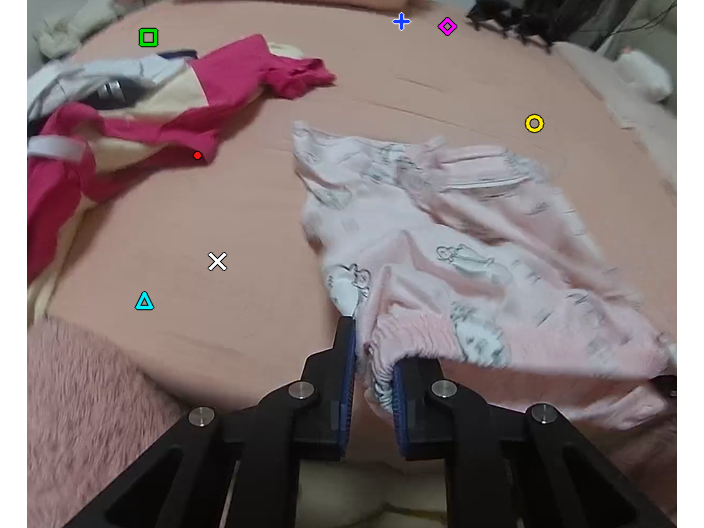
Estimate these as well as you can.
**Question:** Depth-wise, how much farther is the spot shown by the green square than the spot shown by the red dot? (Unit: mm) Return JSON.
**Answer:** {"value_mm": 203}

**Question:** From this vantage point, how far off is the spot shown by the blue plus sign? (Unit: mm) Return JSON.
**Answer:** {"value_mm": 667}

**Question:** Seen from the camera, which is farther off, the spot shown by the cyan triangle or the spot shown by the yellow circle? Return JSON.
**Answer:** {"value": "spot shown by the yellow circle"}

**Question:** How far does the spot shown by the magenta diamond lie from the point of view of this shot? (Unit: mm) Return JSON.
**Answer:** {"value_mm": 719}

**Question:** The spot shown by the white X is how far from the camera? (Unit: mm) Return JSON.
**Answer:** {"value_mm": 237}

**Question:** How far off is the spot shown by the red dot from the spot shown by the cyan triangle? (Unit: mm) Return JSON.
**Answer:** {"value_mm": 166}

